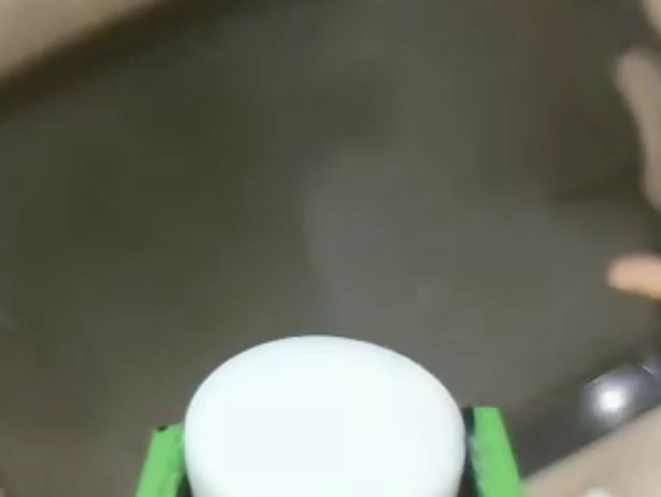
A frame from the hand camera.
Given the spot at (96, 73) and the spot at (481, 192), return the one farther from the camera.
The spot at (481, 192)
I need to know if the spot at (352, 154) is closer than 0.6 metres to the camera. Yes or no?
Yes
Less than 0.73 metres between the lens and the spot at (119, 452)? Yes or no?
Yes
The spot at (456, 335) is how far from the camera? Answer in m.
~0.369 metres
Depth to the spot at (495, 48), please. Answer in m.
~0.328 metres
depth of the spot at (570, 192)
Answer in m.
~0.357 metres
